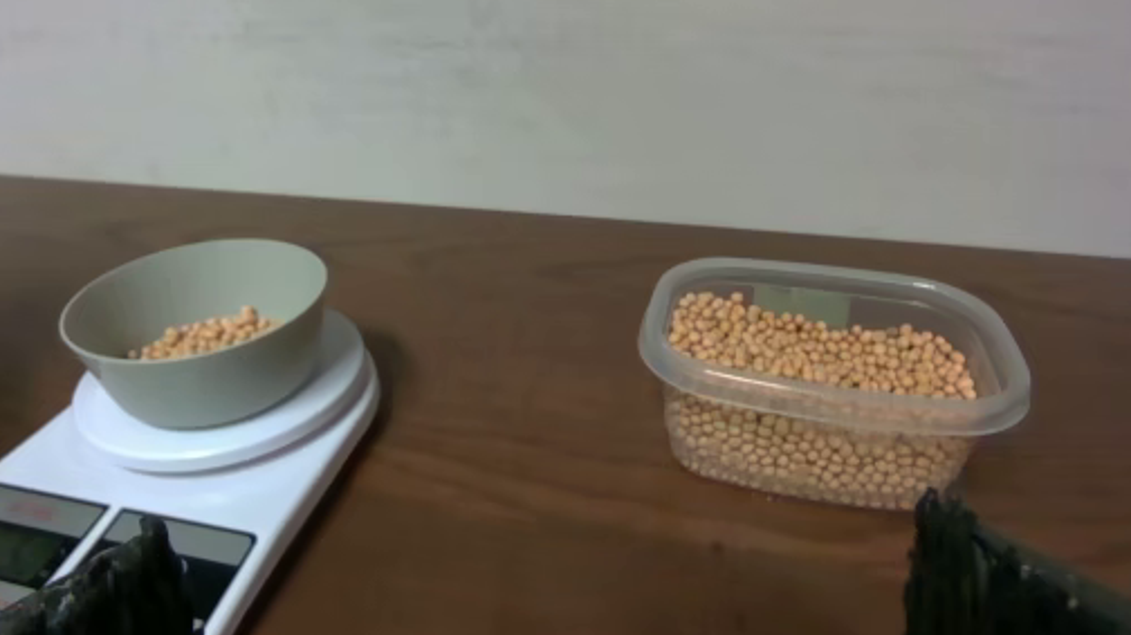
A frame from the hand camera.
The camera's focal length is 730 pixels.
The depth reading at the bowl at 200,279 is 39.4 cm.
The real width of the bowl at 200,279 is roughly 11.2 cm.
